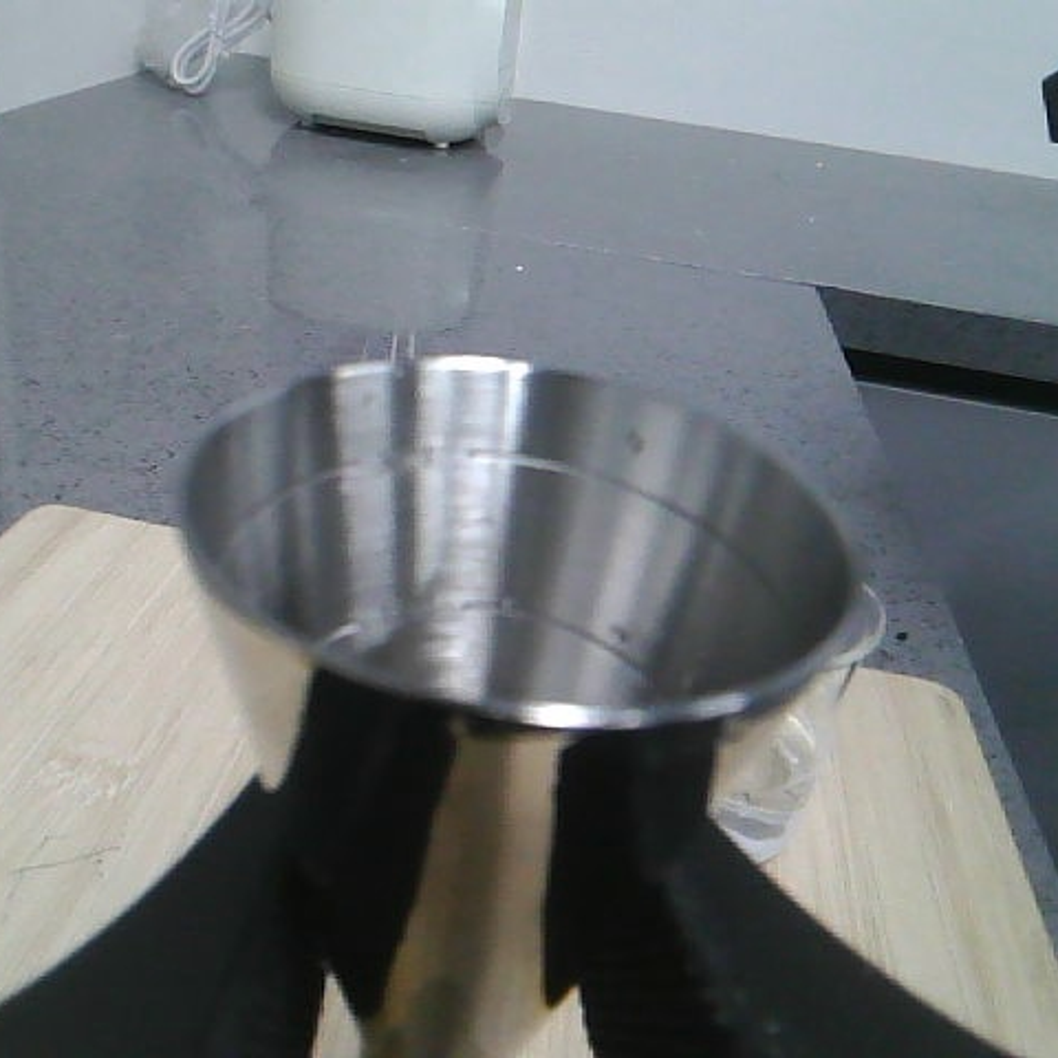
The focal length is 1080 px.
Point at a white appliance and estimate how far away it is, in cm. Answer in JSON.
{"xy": [397, 67], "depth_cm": 90.5}
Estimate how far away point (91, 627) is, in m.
0.29
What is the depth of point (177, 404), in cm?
45.2
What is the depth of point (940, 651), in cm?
36.0
